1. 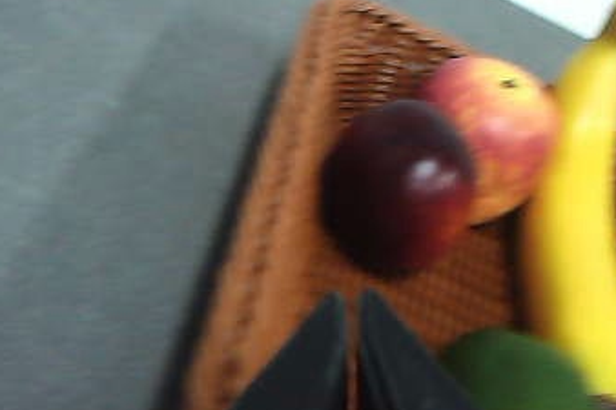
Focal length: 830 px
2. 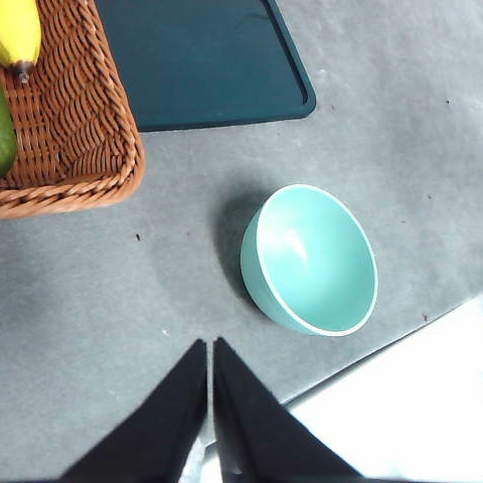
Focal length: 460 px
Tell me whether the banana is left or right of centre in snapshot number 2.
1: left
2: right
1
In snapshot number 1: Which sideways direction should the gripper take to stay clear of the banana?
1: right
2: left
2
